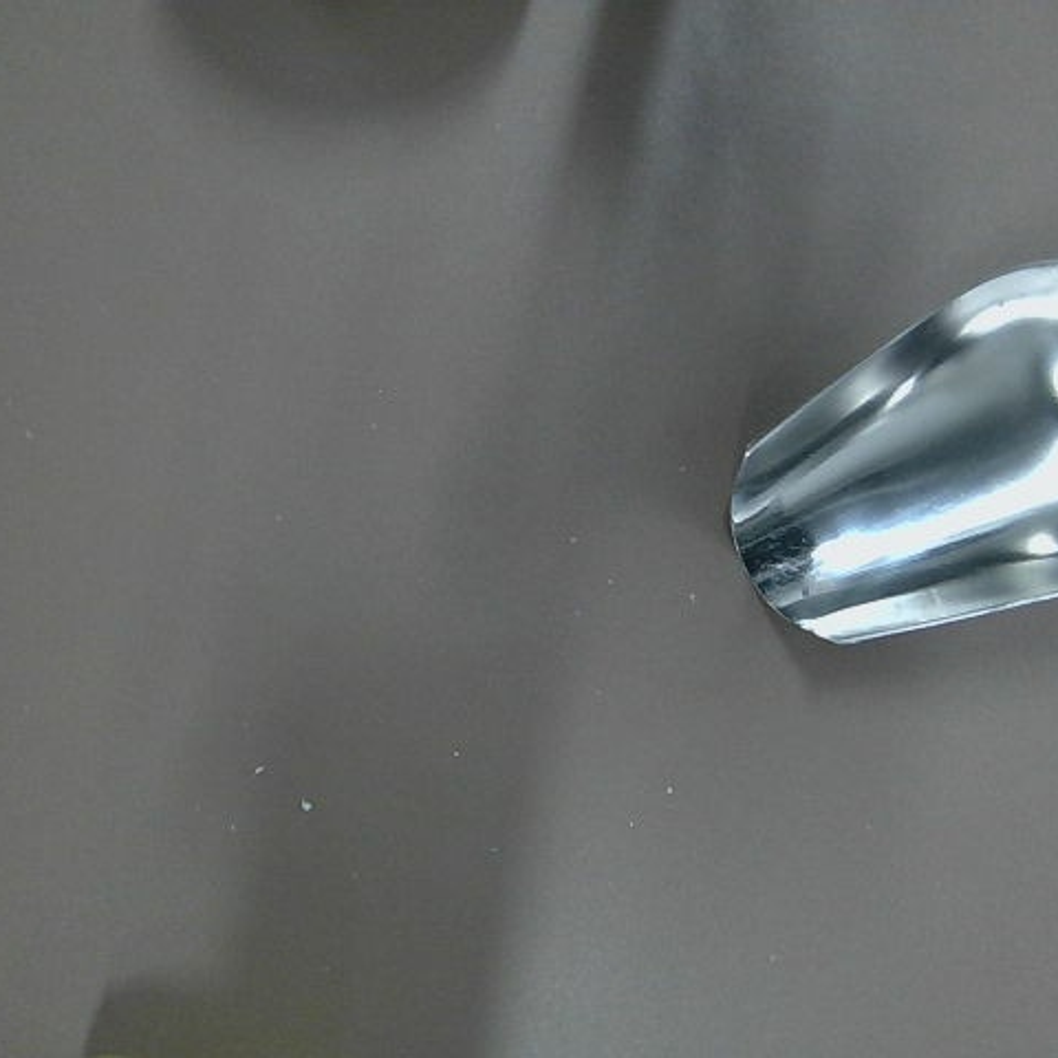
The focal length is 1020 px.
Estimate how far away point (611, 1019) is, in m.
0.32
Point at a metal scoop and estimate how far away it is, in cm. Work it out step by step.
Position in the image: (1030, 446)
Edges: (974, 289), (1050, 595)
Span in pixels = √((1050 − 974)² + (595 − 289)²) = 315 px
Real span ≈ 9.7 cm
Depth = focal length × real span / span in pixels = 1020 × 9.7 / 315 = 31.4 cm
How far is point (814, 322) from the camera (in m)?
0.34
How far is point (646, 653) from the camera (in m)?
0.33
